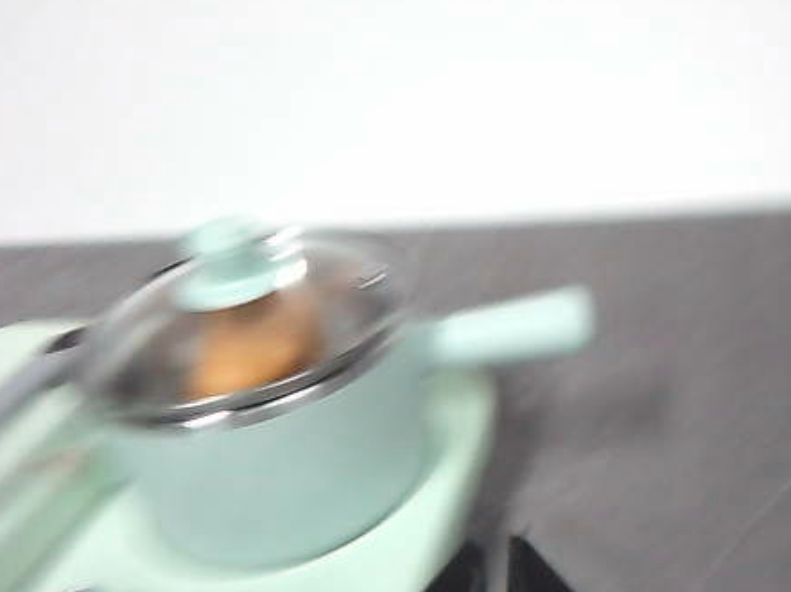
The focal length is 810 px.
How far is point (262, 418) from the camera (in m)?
0.322
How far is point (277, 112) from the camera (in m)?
0.769
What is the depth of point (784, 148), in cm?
69.3
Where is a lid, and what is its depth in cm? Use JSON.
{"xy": [264, 313], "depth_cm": 36.9}
